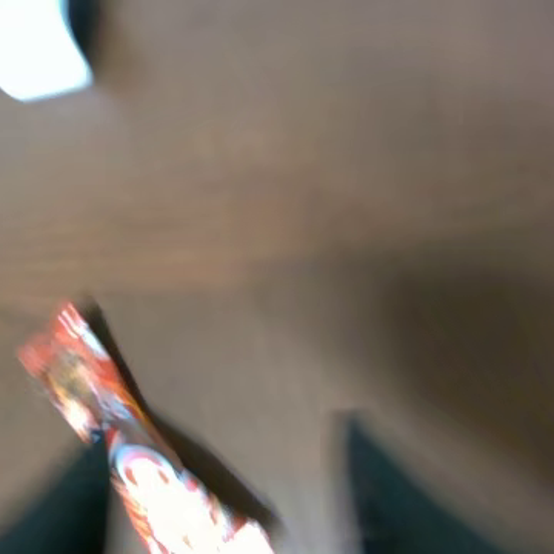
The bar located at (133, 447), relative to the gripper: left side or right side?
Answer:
left
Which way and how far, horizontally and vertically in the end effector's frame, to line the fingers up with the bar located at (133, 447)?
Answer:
left 4.7 cm, down 12.9 cm
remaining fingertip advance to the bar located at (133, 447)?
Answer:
approx. 13.8 cm
